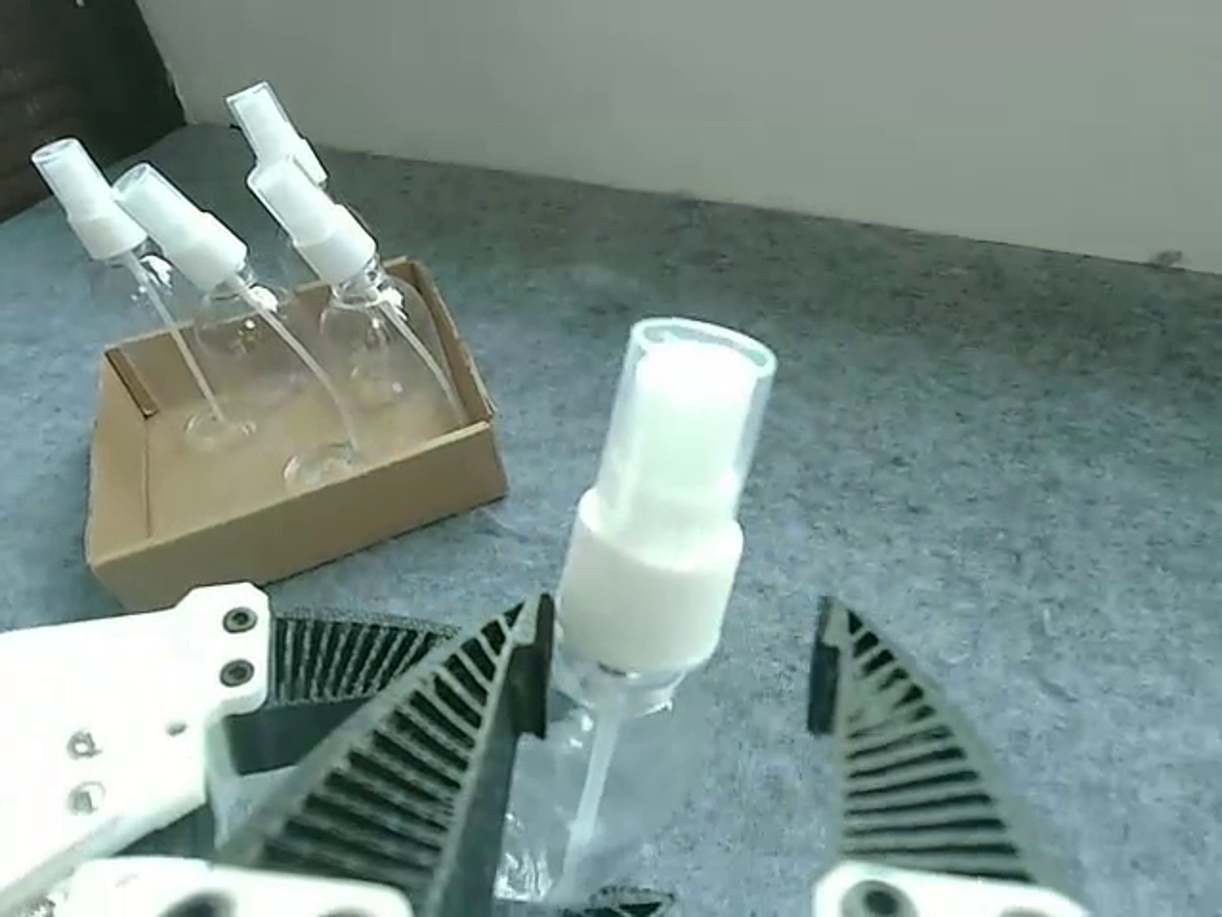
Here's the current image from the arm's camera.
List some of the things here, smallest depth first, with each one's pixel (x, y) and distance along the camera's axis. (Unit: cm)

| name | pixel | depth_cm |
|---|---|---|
| clear plastic spray bottle | [256, 109] | 33.7 |
| clear plastic spray bottle | [130, 266] | 34.4 |
| brown cardboard box | [167, 518] | 38.0 |

